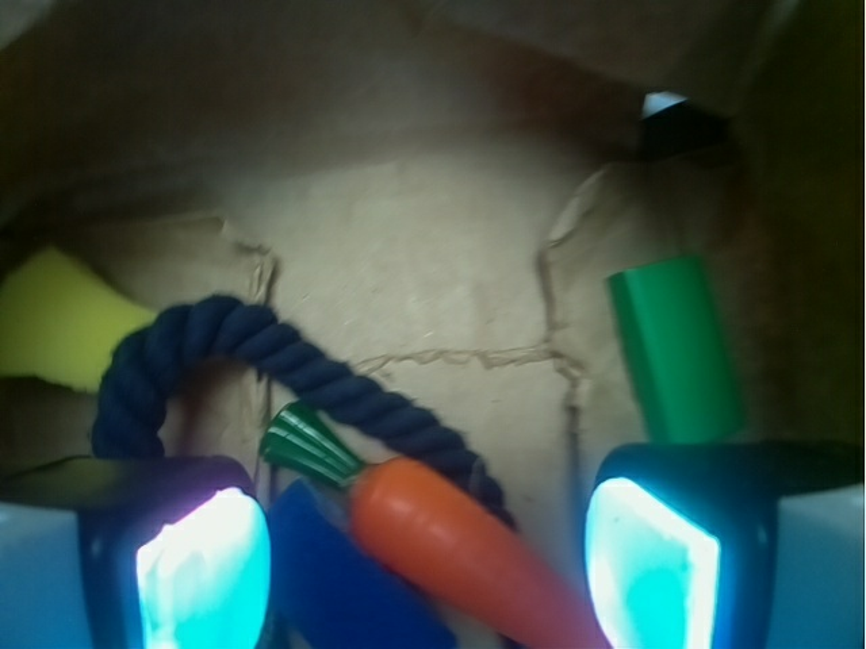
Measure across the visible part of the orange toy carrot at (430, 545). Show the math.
Physical size: about 2.8 cm
Edges: (408, 579), (466, 495)
Size in pixels = sqrt((466 - 408)^2 + (579 - 495)^2) = 102 px
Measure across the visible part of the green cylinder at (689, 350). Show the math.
Physical size: about 3.4 cm
Edges: (628, 367), (727, 341)
Size in pixels = sqrt((727 - 628)^2 + (367 - 341)^2) = 102 px
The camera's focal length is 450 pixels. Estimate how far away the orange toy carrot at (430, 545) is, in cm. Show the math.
Depth = focal length * physical size / size in pixels = 450 * 2.8 / 102 = 12.4 cm
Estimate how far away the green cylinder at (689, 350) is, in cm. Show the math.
Depth = focal length * physical size / size in pixels = 450 * 3.4 / 102 = 15.0 cm
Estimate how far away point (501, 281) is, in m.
0.160
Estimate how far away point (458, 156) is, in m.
0.161
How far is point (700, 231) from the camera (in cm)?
15.3
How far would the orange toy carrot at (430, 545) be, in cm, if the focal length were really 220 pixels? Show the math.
Depth = focal length * physical size / size in pixels = 220 * 2.8 / 102 = 6.0 cm
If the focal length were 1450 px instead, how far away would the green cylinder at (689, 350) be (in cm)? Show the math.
Depth = focal length * physical size / size in pixels = 1450 * 3.4 / 102 = 48.3 cm
